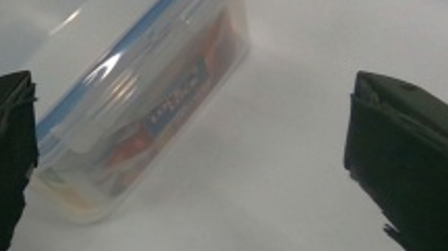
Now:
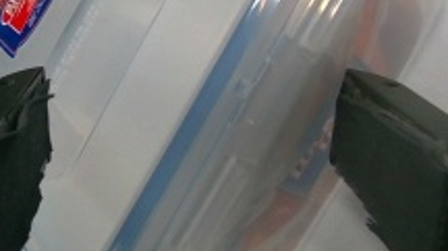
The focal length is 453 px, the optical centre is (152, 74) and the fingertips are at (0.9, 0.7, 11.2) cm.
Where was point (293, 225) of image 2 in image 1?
[141, 158]
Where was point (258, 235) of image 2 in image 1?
[121, 154]
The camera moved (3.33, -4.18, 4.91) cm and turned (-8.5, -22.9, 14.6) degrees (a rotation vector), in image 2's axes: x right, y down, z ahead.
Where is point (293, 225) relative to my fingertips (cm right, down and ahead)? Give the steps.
Match in image 1: (141, 158)
Lens distortion: small
Corrected for the turn = (141, 158) rotated by (8.5, 22.9, -14.6) degrees = (342, 69)
Parallax in y = 69 - 225 = -156 px
Pixels from centre = 69 - 74 = -5 px
Depth = (focal length * move down - pixels from centre * move ahead) / parallax = (453 * (-4.18) - (-5) * 4.91) / (-156) = (-1893.54 - (-24.55)) / (-156) = -1868.99 / (-156) = 12.0 cm
Right of the camera = (x - centre x) * depth / focal length = (293 - 152) * 12.0 / 453 = 3.7 cm
Down from the camera = (y - centre y) * depth / focal length = (225 - 74) * 12.0 / 453 = 4.0 cm
From the fingertips = (right, down, depth) - fingertips = (3.7, 4.0, 12.0) - (0.9, 0.7, 11.2) = (2.8, 3.3, 0.8) cm
Would the fingertips close on that exact spot? no
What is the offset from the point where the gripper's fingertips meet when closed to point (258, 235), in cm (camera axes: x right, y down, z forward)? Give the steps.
Match in image 1: (121, 154)
Lens distortion: small
Corrected for the turn = (121, 154) rotated by (8.5, 22.9, -14.6) degrees = (319, 70)
Parallax in y = 70 - 235 = -165 px
Pixels from centre = 70 - 74 = -4 px
Depth = (focal length * move down - pixels from centre * move ahead) / parallax = (453 * (-4.18) - (-4) * 4.91) / (-165) = (-1893.54 - (-19.64)) / (-165) = -1873.9 / (-165) = 11.4 cm
Right of the camera = (x - centre x) * depth / focal length = (258 - 152) * 11.4 / 453 = 2.7 cm
Down from the camera = (y - centre y) * depth / focal length = (235 - 74) * 11.4 / 453 = 4.1 cm
From the fingertips = (right, down, depth) - fingertips = (2.7, 4.1, 11.4) - (0.9, 0.7, 11.2) = (1.8, 3.4, 0.2) cm
Would the fingertips close on that exact spot? no
